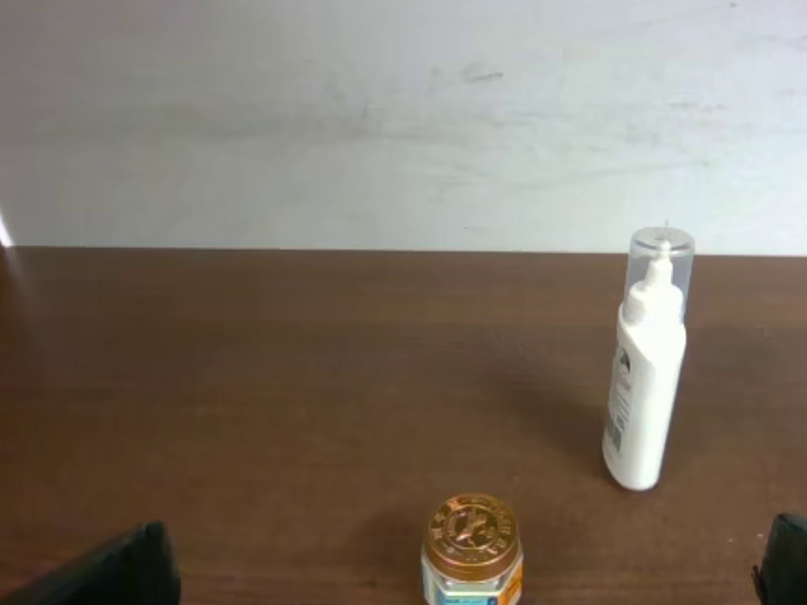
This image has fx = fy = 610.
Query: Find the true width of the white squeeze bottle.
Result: I'd estimate 33 mm.
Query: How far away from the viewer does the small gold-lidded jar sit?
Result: 248 mm.
